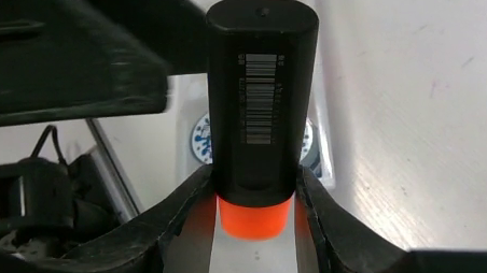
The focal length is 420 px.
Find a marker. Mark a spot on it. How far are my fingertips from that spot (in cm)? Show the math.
Where the fingertips would meet: pixel (254, 177), depth: about 14.9 cm
Marker: pixel (263, 39), depth: about 8.7 cm
Forward = object depth - fingertip depth = 8.7 - 14.9 = -6.2 cm
Right of the fingertips: about 0.4 cm
Down from the fingertips: about -3.6 cm
Straight-line distance = sqrt(forward^2 + right^2 + down^2) = sqrt((-6.2)^2 + 0.4^2 + (-3.6)^2) = 7.2 cm
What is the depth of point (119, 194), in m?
0.508
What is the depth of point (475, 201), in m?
0.385
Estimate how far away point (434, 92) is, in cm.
43.6
